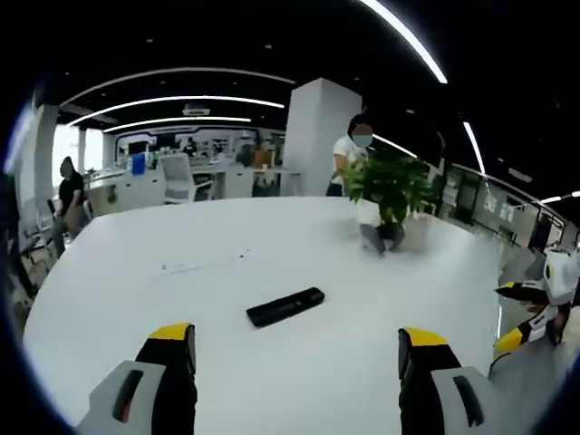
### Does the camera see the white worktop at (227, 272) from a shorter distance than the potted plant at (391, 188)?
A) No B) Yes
B

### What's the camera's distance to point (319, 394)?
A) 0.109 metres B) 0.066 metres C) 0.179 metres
C

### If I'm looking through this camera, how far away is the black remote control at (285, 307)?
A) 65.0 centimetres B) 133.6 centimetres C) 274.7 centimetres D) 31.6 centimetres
D

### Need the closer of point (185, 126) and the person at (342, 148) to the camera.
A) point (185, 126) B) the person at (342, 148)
B

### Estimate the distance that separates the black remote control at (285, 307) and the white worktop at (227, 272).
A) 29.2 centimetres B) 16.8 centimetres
B

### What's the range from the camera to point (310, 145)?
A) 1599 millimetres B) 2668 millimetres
B

